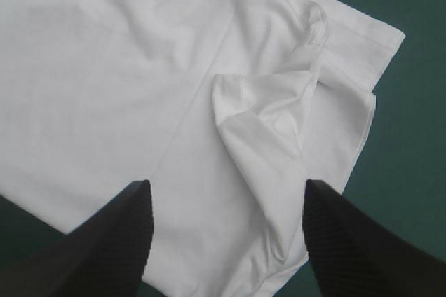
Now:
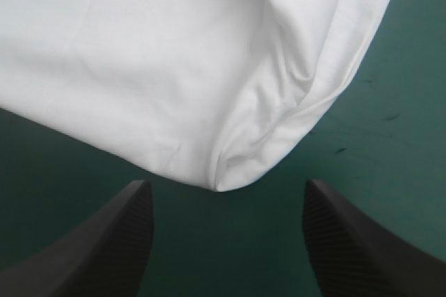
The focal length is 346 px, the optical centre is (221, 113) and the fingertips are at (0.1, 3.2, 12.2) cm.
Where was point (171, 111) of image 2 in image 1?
[194, 260]
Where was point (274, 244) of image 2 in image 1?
out of view
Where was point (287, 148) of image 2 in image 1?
out of view
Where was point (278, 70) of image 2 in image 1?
[266, 249]
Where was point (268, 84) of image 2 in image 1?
[259, 257]
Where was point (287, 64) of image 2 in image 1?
[272, 247]
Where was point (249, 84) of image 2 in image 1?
[248, 254]
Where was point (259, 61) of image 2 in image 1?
[254, 239]
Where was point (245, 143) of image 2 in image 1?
[242, 295]
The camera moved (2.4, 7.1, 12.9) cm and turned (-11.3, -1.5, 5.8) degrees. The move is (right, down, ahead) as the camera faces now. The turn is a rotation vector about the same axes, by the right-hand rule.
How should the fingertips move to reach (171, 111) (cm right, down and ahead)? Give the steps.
In image 1: (194, 260)
Lens distortion: small
Without the rotation = (194, 260) rotated by (11.3, 1.5, -5.8) degrees = (215, 186)
Shift in y = 186 - 111 = 75 px
Pixels from centre = 186 - 113 = 73 px
Depth = (focal length * move down - pixels from centre * move ahead) / shift = (346 * 7.1 - 73 * 12.9) / 75 = (2456.6 - 941.7) / 75 = 1514.9 / 75 = 20.2 cm
Right of the camera = (x - centre x) * depth / focal length = (171 - 221) * 20.2 / 346 = -2.9 cm
Down from the camera = (y - centre y) * depth / focal length = (111 - 113) * 20.2 / 346 = -0.1 cm
Offset = (right, down, depth) - fingertips = (-2.9, -0.1, 20.2) - (0.1, 3.2, 12.2) = (-3.0, -3.3, 8.0) cm
Between the fingers? no
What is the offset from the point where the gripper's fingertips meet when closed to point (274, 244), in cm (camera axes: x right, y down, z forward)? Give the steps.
In image 1: out of view, so can't triangulate
Depth by eye: about 20.1 cm
Right of the camera = (x - centre x) * depth / focal length = (274 - 221) * 20.1 / 346 = 3.1 cm
Down from the camera = (y - centre y) * depth / focal length = (244 - 113) * 20.1 / 346 = 7.6 cm
Offset = (right, down, depth) - fingertips = (3.1, 7.6, 20.1) - (0.1, 3.2, 12.2) = (3.0, 4.4, 7.9) cm
Between the fingers? no
